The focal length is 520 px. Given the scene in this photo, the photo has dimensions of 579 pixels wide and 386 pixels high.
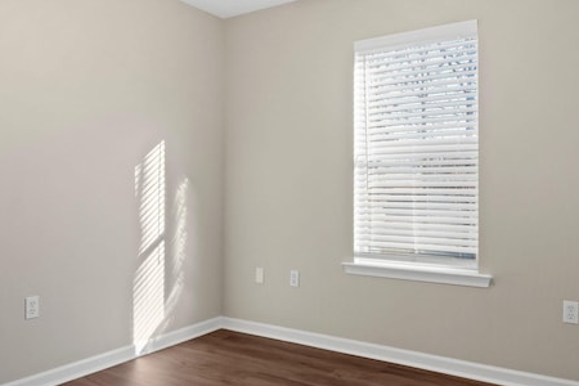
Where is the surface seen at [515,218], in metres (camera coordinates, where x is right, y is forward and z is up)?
(1.35, 3.19, -0.15)

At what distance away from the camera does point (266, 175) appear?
420 cm

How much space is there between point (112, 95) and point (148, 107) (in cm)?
32

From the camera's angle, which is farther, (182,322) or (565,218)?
(182,322)

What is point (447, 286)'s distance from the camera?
3.39 m

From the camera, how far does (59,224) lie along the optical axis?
3127mm

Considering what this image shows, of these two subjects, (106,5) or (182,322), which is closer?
(106,5)

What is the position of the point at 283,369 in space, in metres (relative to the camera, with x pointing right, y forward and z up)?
(-0.04, 3.41, -1.14)

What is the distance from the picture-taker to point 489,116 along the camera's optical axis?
326 centimetres

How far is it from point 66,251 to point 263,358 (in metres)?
1.49

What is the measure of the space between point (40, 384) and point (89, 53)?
6.68 ft

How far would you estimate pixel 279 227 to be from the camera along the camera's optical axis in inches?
163

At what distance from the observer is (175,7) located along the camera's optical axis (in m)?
3.95

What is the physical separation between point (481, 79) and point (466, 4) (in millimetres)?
494

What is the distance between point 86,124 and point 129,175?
464mm

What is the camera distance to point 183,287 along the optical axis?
404cm

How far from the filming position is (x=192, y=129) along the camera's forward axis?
412 centimetres

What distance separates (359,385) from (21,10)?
2937 mm

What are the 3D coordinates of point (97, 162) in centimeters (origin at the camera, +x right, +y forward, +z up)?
(-124, 334, 20)

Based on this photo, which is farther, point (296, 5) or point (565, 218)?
point (296, 5)

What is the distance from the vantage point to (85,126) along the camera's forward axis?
3279mm
